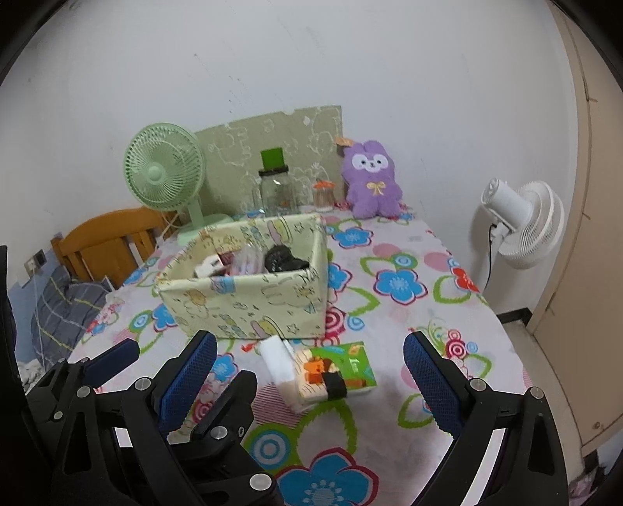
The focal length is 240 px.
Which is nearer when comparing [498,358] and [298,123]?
[498,358]

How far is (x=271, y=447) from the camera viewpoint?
0.552 feet

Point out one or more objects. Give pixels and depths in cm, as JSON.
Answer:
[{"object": "pale yellow fabric basket", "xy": [249, 303], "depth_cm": 24.6}, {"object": "white tissue pack", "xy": [276, 358], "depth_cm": 24.0}, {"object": "colourful pack", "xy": [343, 370], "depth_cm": 20.4}, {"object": "purple plush bunny", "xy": [372, 179], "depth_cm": 52.2}]

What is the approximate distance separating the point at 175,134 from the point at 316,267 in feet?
1.41

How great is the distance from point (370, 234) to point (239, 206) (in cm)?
42.2

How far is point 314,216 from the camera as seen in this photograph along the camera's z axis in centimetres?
34.3

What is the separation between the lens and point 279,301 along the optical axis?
0.790ft

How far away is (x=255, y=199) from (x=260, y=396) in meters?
0.59

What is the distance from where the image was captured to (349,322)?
11.36 inches

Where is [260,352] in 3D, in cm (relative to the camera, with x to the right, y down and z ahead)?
(-5.6, 9.6, 25.4)

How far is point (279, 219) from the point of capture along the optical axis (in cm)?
34.9

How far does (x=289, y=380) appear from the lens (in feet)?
0.71

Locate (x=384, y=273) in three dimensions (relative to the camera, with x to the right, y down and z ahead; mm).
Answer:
(117, 10, 364)

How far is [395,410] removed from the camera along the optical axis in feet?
0.61

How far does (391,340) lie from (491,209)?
1.809 feet

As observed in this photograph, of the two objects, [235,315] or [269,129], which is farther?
[269,129]

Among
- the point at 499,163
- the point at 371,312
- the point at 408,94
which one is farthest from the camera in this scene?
the point at 499,163

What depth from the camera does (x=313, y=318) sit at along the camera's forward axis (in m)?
0.25
